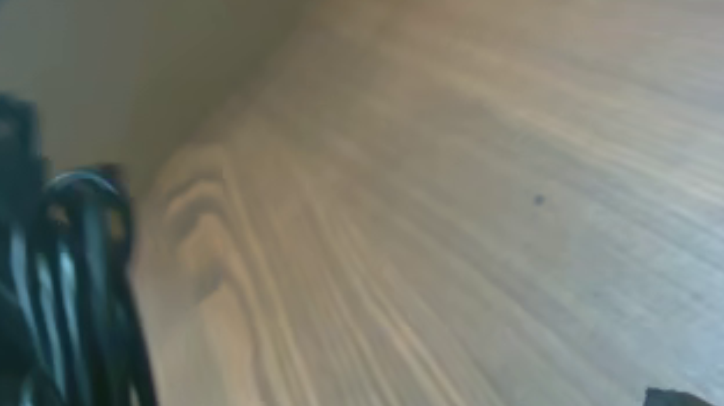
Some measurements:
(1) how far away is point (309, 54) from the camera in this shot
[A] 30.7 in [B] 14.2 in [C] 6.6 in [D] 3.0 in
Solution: [A] 30.7 in
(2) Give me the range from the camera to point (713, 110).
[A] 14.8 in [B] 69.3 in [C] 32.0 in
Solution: [A] 14.8 in
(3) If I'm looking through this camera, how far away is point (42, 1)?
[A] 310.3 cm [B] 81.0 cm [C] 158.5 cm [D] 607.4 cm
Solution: [B] 81.0 cm
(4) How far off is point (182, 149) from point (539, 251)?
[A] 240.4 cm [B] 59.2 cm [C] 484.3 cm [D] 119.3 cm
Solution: [B] 59.2 cm
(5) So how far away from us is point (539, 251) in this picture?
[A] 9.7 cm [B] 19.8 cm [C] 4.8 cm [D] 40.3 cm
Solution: [D] 40.3 cm
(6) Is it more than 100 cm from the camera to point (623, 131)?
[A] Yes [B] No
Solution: [B] No
